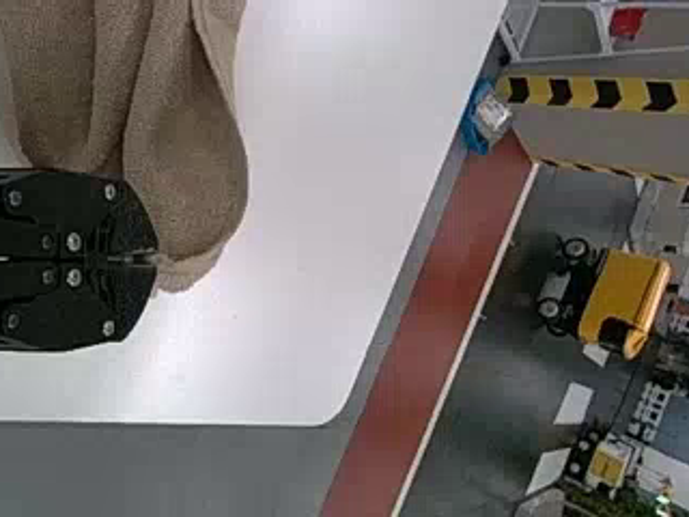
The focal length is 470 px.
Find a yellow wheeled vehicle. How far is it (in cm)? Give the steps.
Position in the image: (606, 287)
Opposite edges: (586, 342), (617, 250)
Size in the image = √((617 − 586)² + (342 − 250)²) = 97 px
Actual size ≈ 74.7 cm
Depth = focal length × actual size ÷ size in the image = 470 × 74.7 ÷ 97 = 361.9 cm
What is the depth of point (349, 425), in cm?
218.8
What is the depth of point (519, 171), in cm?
281.1
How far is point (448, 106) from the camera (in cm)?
54.9
